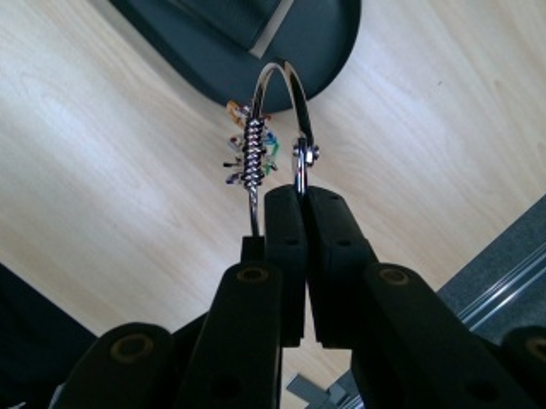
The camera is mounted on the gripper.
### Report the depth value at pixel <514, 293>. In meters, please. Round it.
1.22 meters

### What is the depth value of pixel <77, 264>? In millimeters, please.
331 millimeters

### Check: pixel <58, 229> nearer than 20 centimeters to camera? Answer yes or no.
no

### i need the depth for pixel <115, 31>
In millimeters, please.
290 millimeters

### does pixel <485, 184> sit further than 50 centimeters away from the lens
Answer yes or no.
no

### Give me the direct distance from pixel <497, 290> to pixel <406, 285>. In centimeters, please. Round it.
137 centimeters

